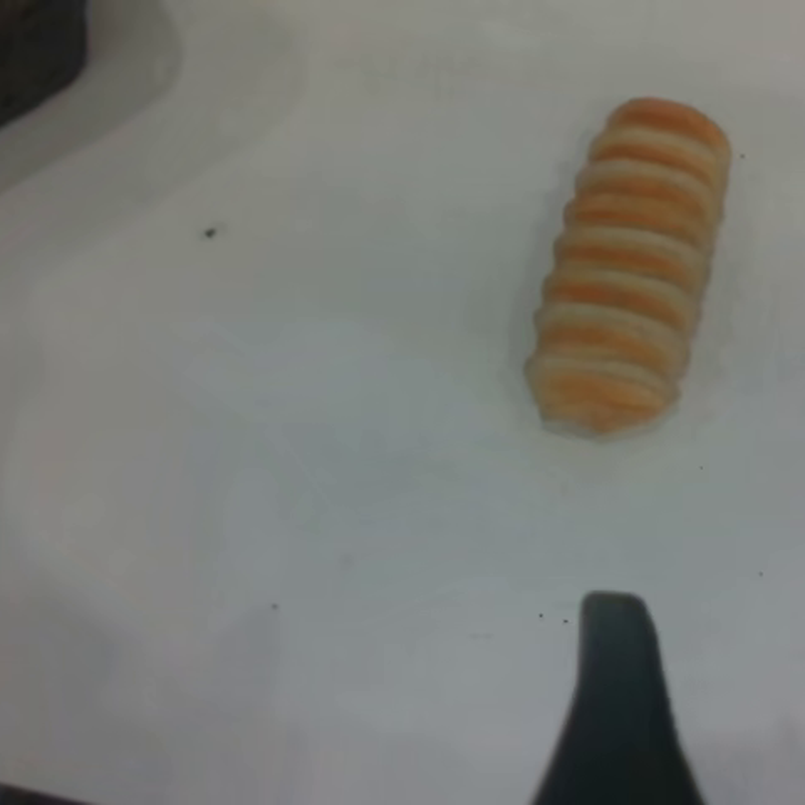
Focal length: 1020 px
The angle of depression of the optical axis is 69 deg.
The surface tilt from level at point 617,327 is 12 deg.
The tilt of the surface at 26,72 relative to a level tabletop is 88 deg.
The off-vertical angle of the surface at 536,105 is 90 deg.
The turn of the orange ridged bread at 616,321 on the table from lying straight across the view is 73 deg.
